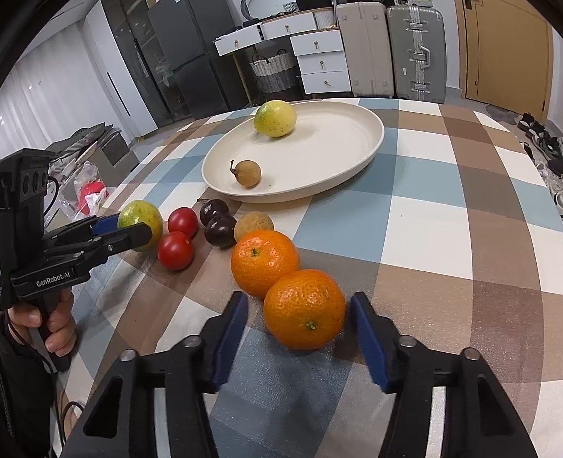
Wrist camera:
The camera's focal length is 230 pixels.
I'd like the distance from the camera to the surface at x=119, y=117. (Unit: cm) around 296.8cm
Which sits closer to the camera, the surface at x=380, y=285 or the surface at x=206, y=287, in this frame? the surface at x=380, y=285
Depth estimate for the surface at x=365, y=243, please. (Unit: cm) around 17.5cm
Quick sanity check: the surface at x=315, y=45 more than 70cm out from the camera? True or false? true
